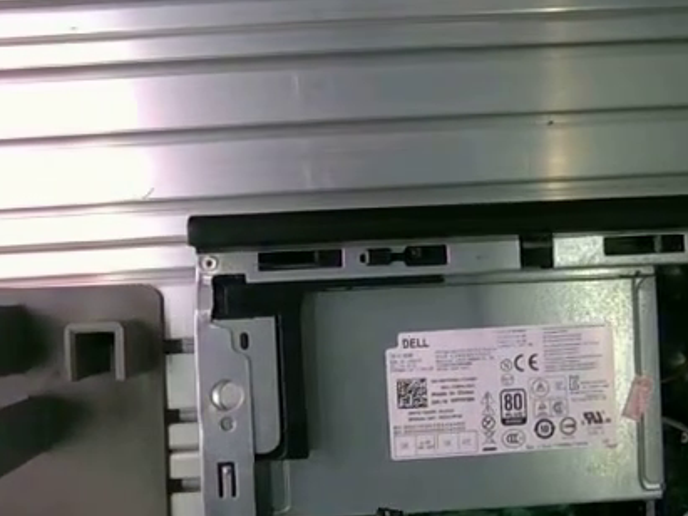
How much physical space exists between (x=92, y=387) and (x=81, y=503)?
0.213 ft

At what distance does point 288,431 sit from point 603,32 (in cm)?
31.1

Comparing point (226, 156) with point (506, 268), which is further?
point (226, 156)

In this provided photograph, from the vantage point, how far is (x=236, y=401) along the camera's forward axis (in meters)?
0.204

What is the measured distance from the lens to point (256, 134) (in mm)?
378

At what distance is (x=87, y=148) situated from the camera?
0.373 m

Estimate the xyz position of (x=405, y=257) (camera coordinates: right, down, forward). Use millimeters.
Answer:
(20, 0, 211)

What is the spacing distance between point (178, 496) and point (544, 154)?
28.6cm

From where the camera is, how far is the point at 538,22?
1.280 feet

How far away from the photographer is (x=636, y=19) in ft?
1.291

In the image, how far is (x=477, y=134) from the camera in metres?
0.385

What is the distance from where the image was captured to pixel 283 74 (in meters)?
0.381

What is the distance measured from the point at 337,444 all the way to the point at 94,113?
255 millimetres

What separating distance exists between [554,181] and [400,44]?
0.387 feet

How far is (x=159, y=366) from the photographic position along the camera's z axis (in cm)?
36.5

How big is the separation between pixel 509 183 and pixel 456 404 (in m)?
0.197

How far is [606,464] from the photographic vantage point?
0.221 metres

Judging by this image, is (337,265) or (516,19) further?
(516,19)

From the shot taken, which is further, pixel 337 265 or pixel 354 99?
pixel 354 99

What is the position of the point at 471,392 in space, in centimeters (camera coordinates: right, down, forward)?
(4.2, 4.5, 22.0)

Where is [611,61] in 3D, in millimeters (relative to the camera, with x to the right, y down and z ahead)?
(155, -113, 391)
